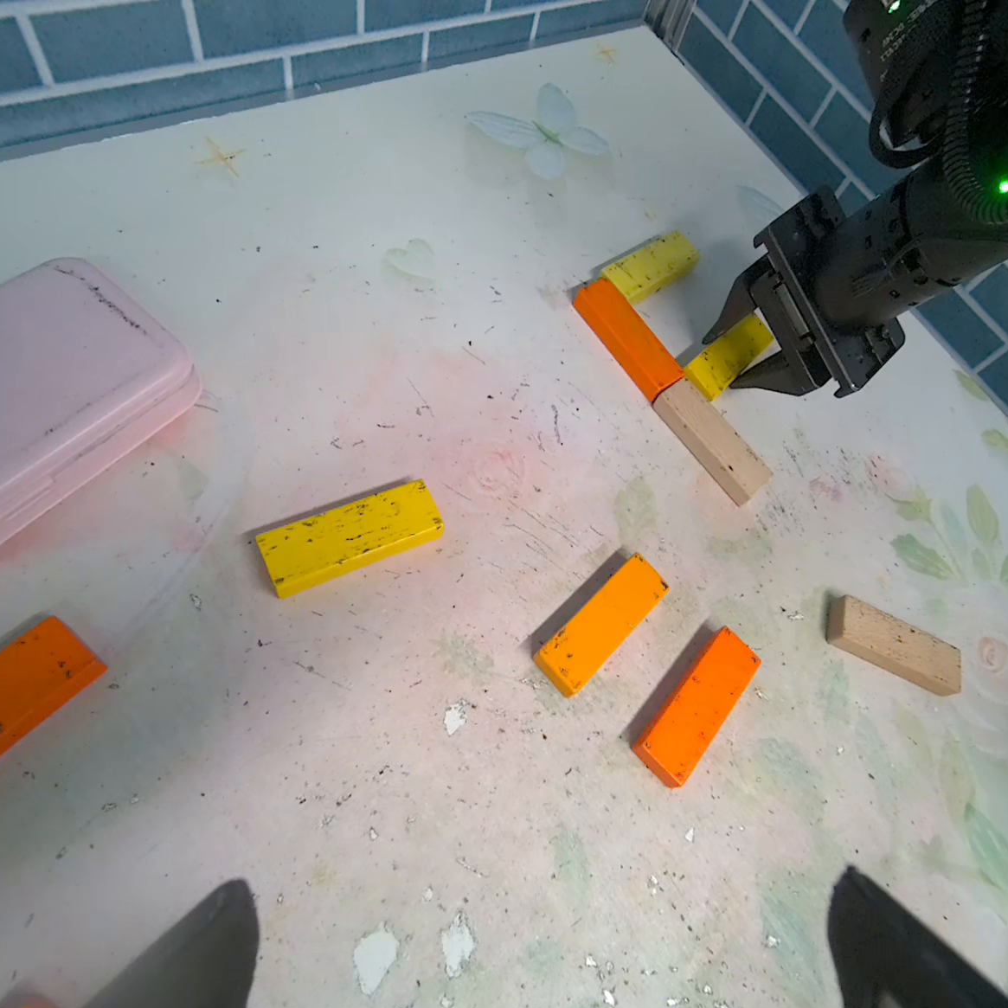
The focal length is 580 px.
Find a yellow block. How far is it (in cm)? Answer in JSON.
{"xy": [315, 549], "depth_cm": 28.9}
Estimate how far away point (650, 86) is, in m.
0.537
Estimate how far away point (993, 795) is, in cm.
36.8
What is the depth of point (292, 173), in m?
0.384
